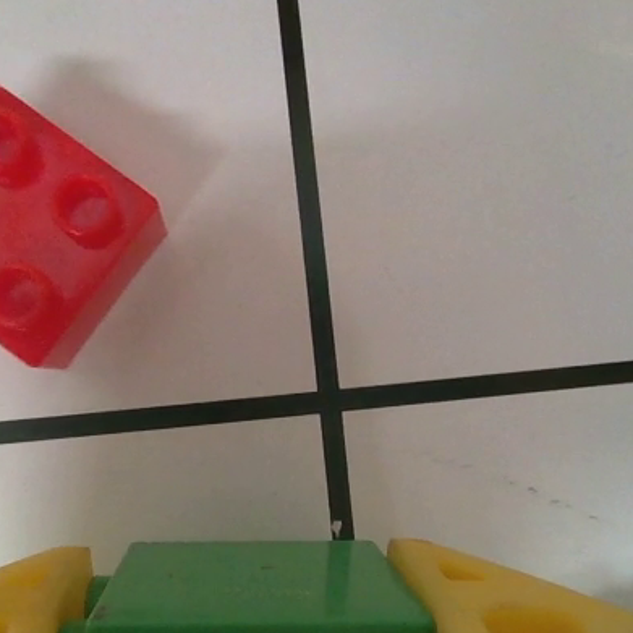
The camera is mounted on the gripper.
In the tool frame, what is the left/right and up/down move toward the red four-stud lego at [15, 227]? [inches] 1.3 to the left; 1.8 up
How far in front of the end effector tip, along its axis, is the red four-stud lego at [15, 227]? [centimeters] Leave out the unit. 2.4
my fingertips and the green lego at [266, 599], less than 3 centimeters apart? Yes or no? yes
